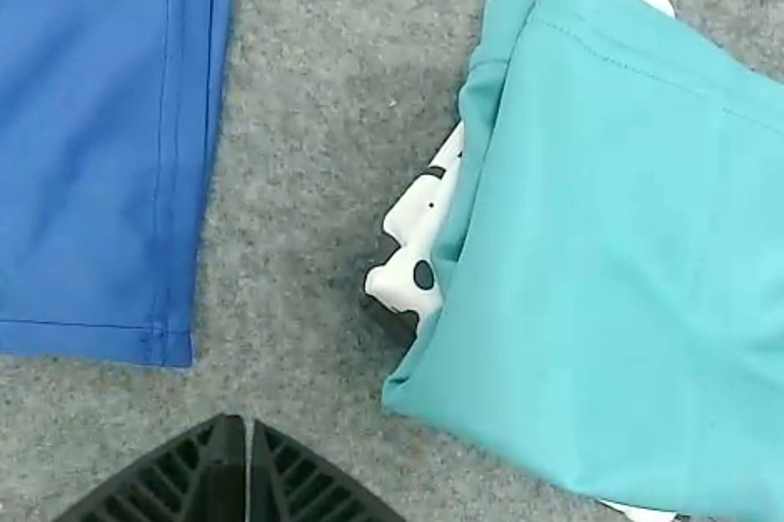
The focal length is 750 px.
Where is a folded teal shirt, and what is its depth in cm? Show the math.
Pixel: (631, 247)
Opposite edges: (583, 494), (701, 35)
Size in the image = √((701 − 583)² + (494 − 35)²) = 474 px
Actual size ≈ 16.2 cm
Distance = focal length × actual size / size in the image = 750 × 16.2 / 474 = 25.6 cm
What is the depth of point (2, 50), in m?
0.249
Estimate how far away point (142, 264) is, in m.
0.258
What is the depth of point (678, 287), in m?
0.255
